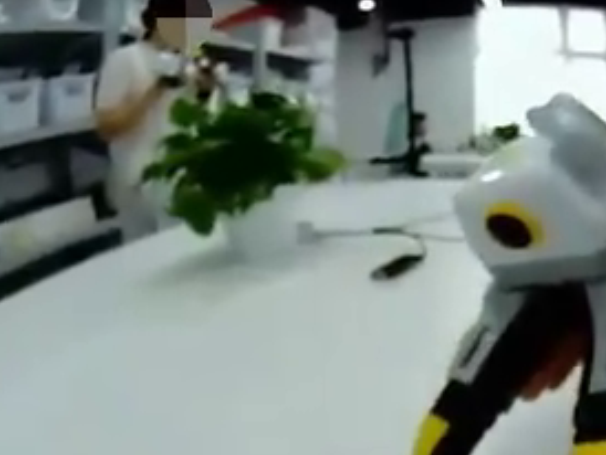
Question: Work out how far the surface at <197, 144> is from the camera's viewpoint. Report lengths in meters. Roughly is fine. Reply in plain English.
Answer: Close to 0.8 m.

Question: Quick check: how far is the surface at <352, 193> from the surface at <197, 144> (meters)? Roughly is fine. Reply in plain English.
Answer: approx 0.9 m

Question: Now determine: the surface at <474, 272> or the surface at <270, 3>, which is farther from the camera? Reply in plain English.
Answer: I think the surface at <270, 3>.

Question: From the camera's point of view, which is nearer: the surface at <306, 29> or the surface at <401, 142>? Reply in plain English.
Answer: The surface at <401, 142>.

Question: What's the camera depth reading for the surface at <332, 69> (meters)? Roughly is fine. Reply in plain English.
Answer: 4.8 m or so.

